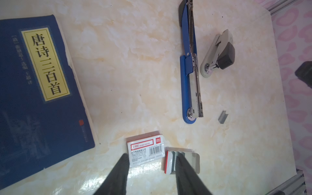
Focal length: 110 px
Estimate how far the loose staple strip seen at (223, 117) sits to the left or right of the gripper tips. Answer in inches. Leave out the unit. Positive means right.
8.0
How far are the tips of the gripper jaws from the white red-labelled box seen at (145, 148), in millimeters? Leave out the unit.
108
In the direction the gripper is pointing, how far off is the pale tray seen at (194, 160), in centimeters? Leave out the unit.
9.6
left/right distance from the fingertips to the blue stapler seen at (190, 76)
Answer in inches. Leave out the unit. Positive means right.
3.6
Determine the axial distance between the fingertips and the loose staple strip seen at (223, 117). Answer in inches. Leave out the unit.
7.4
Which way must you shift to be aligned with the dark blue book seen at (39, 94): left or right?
left
